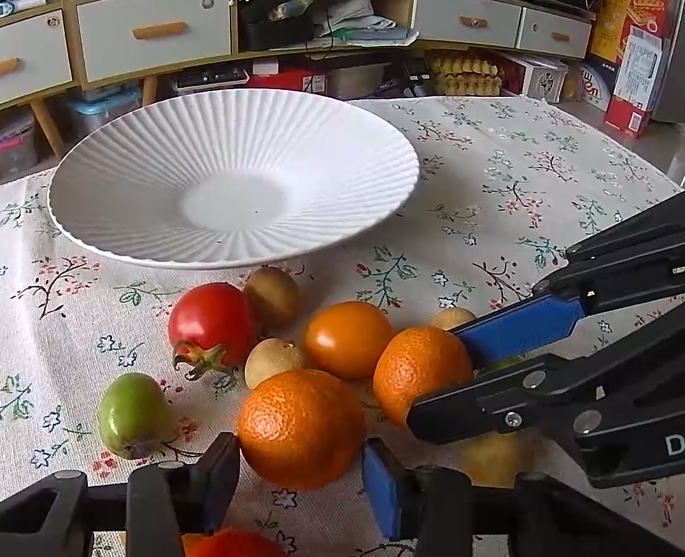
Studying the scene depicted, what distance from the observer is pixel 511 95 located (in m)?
1.66

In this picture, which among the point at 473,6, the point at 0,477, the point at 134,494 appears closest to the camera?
the point at 134,494

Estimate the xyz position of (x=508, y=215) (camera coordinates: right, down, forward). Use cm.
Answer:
(11.6, -4.6, 31.6)

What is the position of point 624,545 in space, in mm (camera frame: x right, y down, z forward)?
(48, 41, 59)

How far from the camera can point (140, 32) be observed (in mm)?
914

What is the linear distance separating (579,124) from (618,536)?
1.813 ft

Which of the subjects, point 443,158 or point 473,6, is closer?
point 443,158

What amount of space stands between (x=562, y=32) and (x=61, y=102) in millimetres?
1738

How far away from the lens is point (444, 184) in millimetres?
343

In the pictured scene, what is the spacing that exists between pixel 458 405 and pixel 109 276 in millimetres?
186

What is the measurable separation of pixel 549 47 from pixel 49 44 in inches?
65.04

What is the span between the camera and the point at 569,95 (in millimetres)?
1792

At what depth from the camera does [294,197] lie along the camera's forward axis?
0.940 feet

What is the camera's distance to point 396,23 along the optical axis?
50.12 inches

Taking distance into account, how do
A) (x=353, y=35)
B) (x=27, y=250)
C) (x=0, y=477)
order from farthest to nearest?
(x=353, y=35), (x=27, y=250), (x=0, y=477)

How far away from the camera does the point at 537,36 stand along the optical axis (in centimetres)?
150.3

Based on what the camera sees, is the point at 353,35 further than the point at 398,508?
Yes

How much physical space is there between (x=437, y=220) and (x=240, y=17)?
39.32 inches

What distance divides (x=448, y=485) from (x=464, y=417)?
1.75 inches

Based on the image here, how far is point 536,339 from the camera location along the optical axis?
6.36 inches

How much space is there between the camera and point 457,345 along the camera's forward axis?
0.16m

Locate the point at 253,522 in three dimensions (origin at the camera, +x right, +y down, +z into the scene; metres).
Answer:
(-0.030, 0.083, 0.146)

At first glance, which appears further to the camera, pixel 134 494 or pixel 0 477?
pixel 0 477
